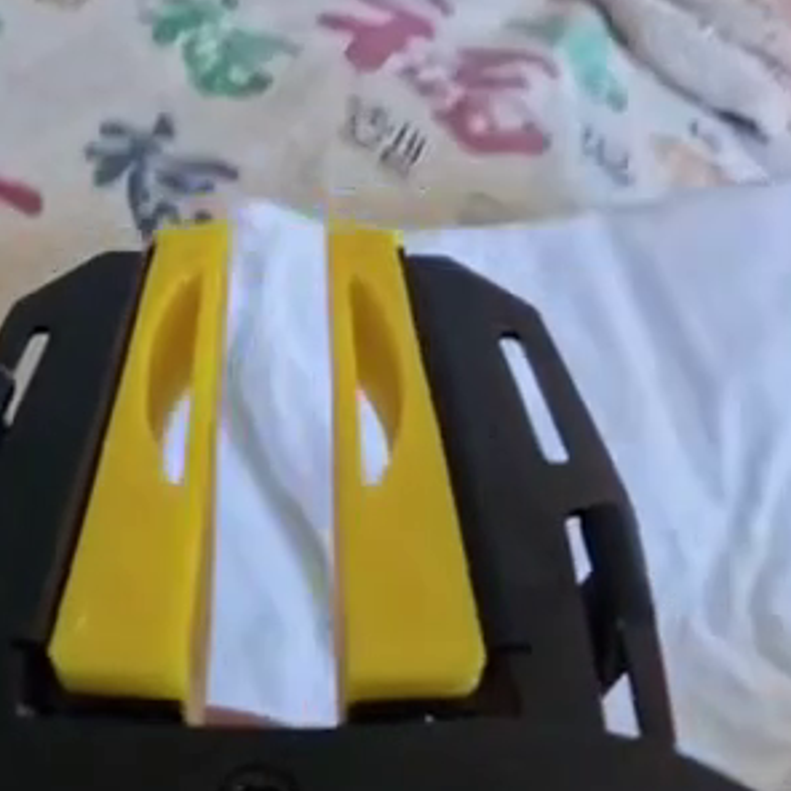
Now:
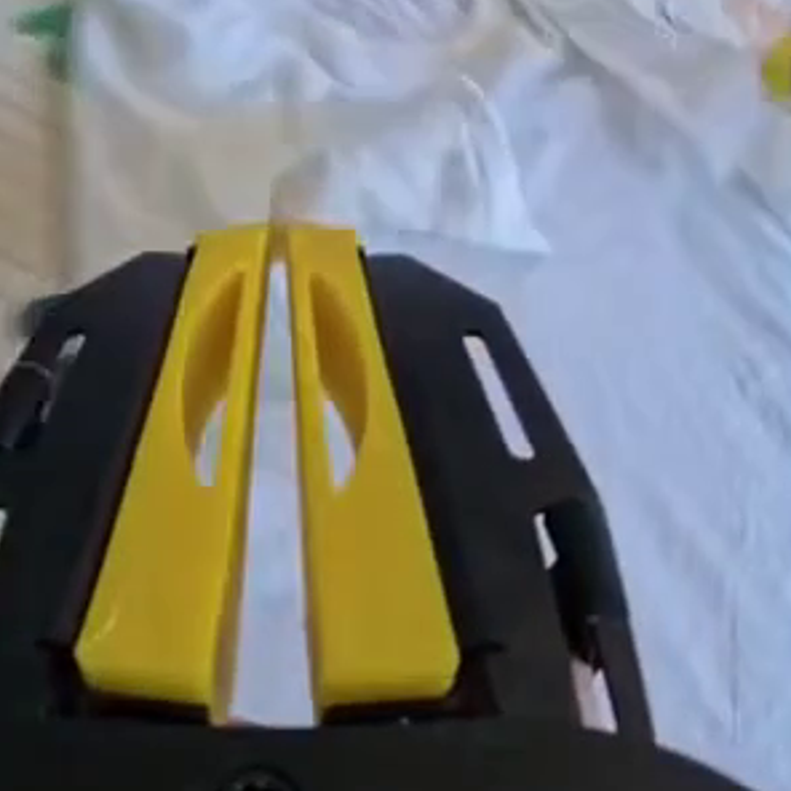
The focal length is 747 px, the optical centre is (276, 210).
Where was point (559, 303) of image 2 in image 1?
[457, 236]
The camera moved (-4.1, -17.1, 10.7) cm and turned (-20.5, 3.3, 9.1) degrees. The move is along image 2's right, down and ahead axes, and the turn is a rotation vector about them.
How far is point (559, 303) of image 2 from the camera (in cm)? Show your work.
Match in image 1: (457, 236)
Lens distortion: too large to triangulate
Depth by eye ~ 26.3 cm
